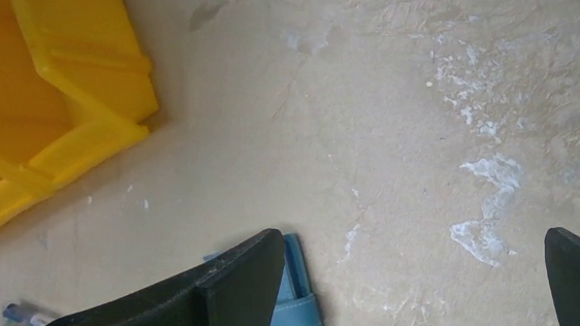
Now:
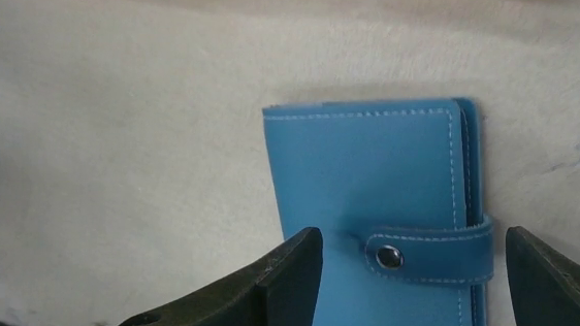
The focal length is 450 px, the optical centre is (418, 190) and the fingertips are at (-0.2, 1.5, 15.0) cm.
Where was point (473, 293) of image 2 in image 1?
out of view
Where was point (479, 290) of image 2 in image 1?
out of view
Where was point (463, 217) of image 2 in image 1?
[294, 293]
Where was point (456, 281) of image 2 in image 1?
out of view
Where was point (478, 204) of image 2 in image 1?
[306, 287]
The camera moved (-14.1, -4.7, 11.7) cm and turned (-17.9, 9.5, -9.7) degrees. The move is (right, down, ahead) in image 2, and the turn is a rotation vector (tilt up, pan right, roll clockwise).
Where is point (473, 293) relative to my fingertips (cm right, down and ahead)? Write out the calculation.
In image 1: out of view, so can't triangulate
Depth ≈ 16.2 cm
Right of the camera = (x - centre x) · depth / focal length = (473 - 418) · 16.2 / 450 = 2.0 cm
Down from the camera = (y - centre y) · depth / focal length = (293 - 190) · 16.2 / 450 = 3.7 cm
From the fingertips = (right, down, depth) - fingertips = (2.0, 3.7, 16.2) - (-0.2, 1.5, 15.0) = (2.2, 2.2, 1.2) cm
If I closed now, would that point be between the fingertips? no
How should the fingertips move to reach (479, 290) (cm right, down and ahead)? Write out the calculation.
In image 1: out of view, so can't triangulate
Depth ≈ 16.5 cm
Right of the camera = (x - centre x) · depth / focal length = (479 - 418) · 16.5 / 450 = 2.2 cm
Down from the camera = (y - centre y) · depth / focal length = (290 - 190) · 16.5 / 450 = 3.7 cm
From the fingertips = (right, down, depth) - fingertips = (2.2, 3.7, 16.5) - (-0.2, 1.5, 15.0) = (2.4, 2.2, 1.5) cm
If I closed now, would that point be between the fingertips? no
